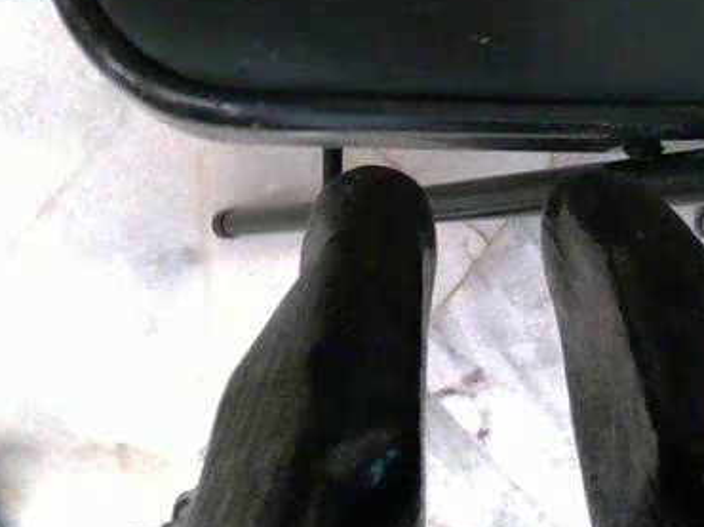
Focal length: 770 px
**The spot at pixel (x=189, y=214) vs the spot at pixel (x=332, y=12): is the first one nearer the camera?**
no

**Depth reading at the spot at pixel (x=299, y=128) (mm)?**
260mm

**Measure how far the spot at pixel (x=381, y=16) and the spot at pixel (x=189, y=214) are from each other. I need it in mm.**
431mm

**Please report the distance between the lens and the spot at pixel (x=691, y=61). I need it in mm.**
271mm

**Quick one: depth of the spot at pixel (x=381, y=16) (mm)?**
261mm

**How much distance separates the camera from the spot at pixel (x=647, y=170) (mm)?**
272mm

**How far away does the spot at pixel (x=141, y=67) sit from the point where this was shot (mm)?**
258mm

